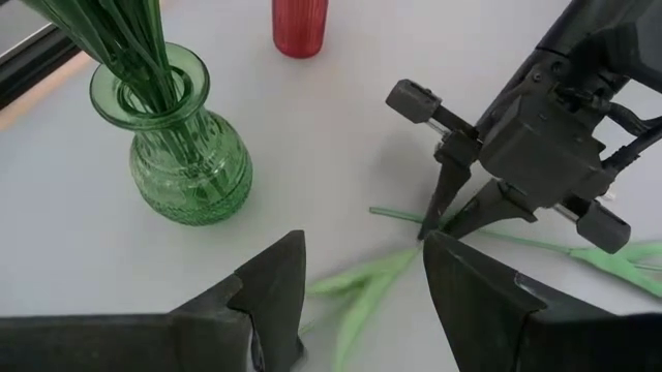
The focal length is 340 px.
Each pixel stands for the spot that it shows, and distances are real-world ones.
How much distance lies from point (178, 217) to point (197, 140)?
6.3cm

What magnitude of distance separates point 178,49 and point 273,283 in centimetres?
13.8

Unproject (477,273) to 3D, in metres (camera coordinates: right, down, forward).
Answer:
(0.032, 0.019, 0.074)

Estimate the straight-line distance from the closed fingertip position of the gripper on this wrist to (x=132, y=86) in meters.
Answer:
0.115

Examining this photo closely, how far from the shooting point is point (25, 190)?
0.828 feet

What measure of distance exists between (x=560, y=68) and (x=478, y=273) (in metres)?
0.188

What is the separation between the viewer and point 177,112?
149 mm

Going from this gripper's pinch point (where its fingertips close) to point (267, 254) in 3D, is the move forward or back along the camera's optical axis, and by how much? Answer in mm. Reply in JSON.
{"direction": "back", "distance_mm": 23}

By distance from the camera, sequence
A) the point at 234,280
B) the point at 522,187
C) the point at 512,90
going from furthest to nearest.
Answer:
1. the point at 512,90
2. the point at 522,187
3. the point at 234,280

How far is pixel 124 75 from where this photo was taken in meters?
0.130

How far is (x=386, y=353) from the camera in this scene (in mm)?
245

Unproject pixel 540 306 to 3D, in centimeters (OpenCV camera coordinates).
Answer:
(3.7, 2.1, 6.0)

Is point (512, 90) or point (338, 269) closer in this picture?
point (512, 90)

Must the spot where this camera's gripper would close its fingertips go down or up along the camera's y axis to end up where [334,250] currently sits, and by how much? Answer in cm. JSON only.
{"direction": "down", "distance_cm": 3.0}

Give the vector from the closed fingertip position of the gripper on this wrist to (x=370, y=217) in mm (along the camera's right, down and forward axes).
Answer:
(21, 5, 176)

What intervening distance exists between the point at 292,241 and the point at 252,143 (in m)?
0.217

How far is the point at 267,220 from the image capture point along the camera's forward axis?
0.271 metres

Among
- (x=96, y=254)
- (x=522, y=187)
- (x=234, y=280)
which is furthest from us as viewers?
(x=96, y=254)

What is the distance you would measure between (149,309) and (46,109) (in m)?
0.196

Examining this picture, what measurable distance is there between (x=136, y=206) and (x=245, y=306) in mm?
243

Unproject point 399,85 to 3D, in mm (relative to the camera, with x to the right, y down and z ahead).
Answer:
(46, -73, 235)

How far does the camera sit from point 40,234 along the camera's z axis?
9.55 inches

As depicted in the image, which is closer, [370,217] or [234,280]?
[234,280]

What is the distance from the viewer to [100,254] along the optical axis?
0.243 m

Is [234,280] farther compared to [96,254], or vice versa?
[96,254]

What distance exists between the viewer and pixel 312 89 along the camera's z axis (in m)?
0.330

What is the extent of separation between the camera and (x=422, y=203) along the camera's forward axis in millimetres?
298
